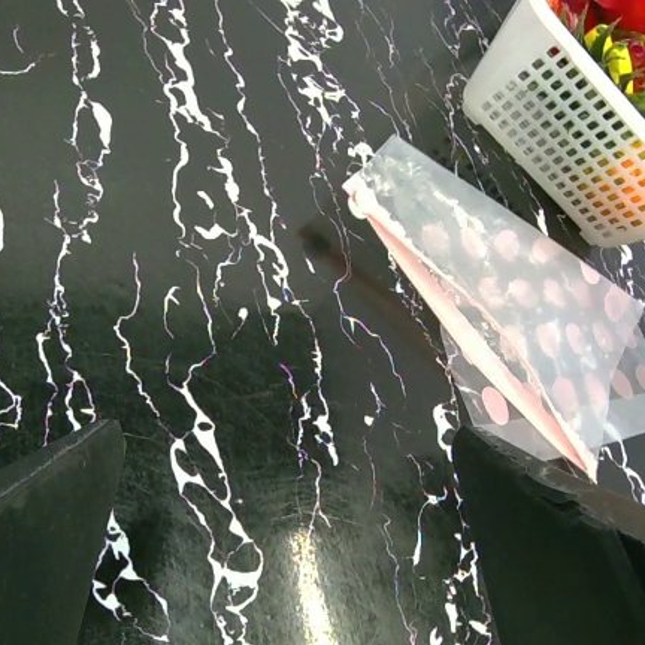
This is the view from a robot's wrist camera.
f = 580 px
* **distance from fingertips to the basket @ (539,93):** 412 mm
